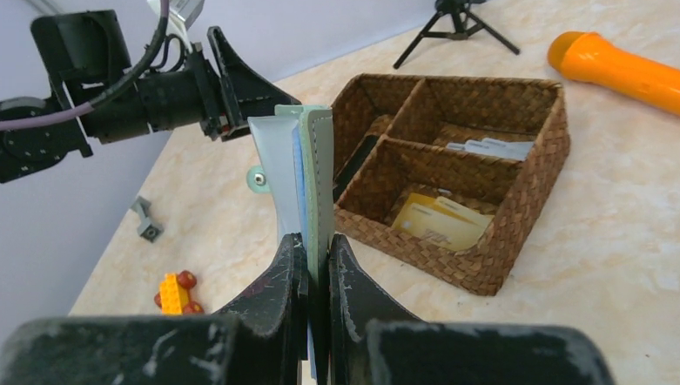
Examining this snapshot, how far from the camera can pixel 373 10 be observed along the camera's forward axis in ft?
2.184

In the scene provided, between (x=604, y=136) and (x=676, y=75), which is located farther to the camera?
(x=604, y=136)

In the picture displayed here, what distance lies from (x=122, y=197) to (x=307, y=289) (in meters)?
0.943

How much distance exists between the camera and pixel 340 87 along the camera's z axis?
669 mm

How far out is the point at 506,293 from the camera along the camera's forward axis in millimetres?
334

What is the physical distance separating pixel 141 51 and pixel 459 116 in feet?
2.510

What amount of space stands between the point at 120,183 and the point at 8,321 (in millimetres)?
346

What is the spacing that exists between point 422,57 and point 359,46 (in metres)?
0.186

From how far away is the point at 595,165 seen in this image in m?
0.358

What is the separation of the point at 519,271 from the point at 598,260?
0.199 feet

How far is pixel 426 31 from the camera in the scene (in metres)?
0.563

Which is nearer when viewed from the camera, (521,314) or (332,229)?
(332,229)

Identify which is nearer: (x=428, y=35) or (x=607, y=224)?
(x=607, y=224)

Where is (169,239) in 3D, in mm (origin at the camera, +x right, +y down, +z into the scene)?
(-311, 84, 674)

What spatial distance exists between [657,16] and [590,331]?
361 millimetres

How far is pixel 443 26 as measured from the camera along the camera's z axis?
590 millimetres

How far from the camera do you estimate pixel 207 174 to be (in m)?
0.736

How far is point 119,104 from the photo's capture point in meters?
0.346

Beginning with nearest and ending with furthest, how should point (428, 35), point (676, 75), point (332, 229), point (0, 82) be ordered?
point (332, 229) → point (676, 75) → point (428, 35) → point (0, 82)

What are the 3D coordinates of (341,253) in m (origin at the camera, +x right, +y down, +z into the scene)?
(0.000, 0.019, 0.117)

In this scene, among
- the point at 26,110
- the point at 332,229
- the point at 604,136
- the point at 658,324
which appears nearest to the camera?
the point at 332,229

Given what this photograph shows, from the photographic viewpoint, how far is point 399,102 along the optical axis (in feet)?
1.650

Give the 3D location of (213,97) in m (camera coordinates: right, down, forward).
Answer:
(-0.128, -0.097, 0.376)
